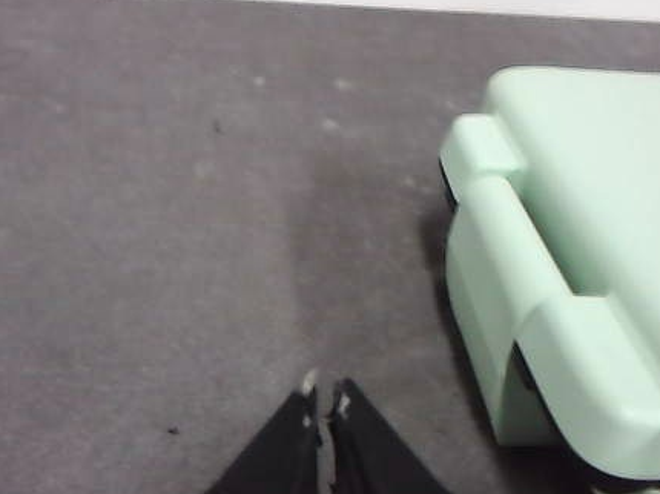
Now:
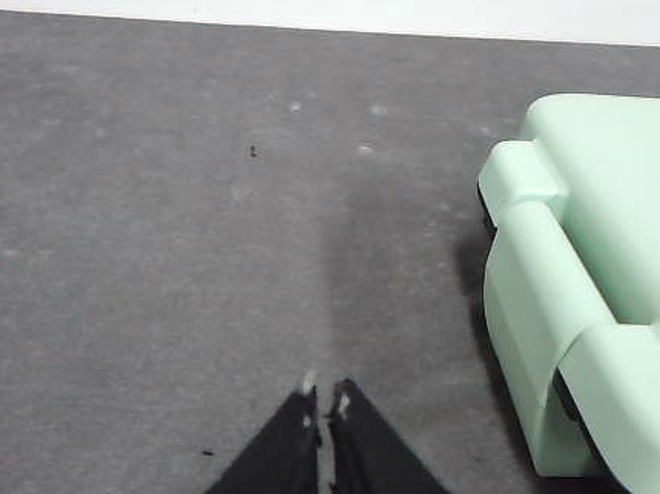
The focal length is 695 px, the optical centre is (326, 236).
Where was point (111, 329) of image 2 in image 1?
[73, 308]
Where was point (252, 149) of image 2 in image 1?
[216, 125]
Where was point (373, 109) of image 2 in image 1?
[337, 84]
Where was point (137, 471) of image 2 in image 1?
[101, 451]
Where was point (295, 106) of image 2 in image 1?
[258, 81]
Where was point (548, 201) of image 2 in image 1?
[509, 176]
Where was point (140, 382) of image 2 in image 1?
[103, 362]
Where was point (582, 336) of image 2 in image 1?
[539, 309]
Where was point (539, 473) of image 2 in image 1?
[499, 443]
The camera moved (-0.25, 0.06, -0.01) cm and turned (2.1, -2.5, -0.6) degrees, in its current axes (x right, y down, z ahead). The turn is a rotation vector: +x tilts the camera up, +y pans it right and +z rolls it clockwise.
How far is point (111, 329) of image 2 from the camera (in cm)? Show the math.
Match in image 1: (73, 308)
Lens distortion: small
With the camera's turn undone = (73, 308) rotated by (-2.1, 2.5, 0.6) degrees = (105, 330)
Parallax in x = 105 - 111 = -6 px, too small to triangulate
Estimated depth: about 30.3 cm
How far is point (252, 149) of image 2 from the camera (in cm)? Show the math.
Match in image 1: (216, 125)
Lens distortion: small
With the camera's turn undone = (216, 125) rotated by (-2.1, 2.5, 0.6) degrees = (248, 151)
Parallax in x = 248 - 252 = -4 px, too small to triangulate
Estimated depth: about 45.8 cm
